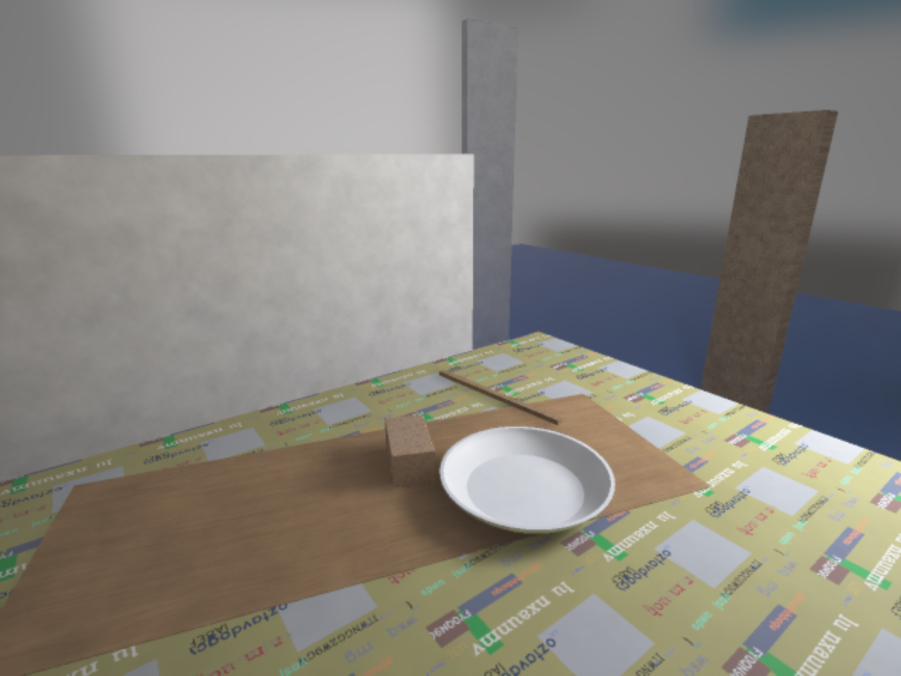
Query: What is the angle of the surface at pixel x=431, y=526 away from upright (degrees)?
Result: 90
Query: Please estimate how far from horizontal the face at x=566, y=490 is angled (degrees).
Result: 0
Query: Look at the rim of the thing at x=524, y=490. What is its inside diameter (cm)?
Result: 18
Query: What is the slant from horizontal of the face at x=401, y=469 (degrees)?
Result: 90
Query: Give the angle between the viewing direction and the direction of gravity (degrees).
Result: 70
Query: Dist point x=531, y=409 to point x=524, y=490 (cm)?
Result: 19
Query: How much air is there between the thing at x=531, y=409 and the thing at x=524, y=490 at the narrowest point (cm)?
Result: 7
